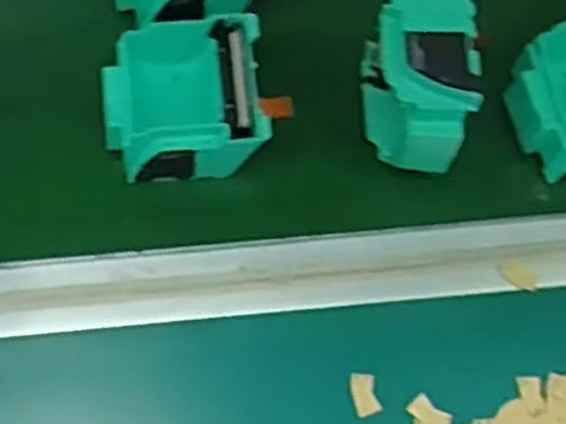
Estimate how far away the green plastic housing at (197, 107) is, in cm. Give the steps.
Opposite edges: (103, 119), (271, 119)
Physical size ≈ 8.8 cm
Size in pixels = 271 − 103 = 168 px
Focal length ≈ 860 px
Distance = focal length × physical size ÷ size in pixels = 860 × 8.8 ÷ 168 = 45.0 cm
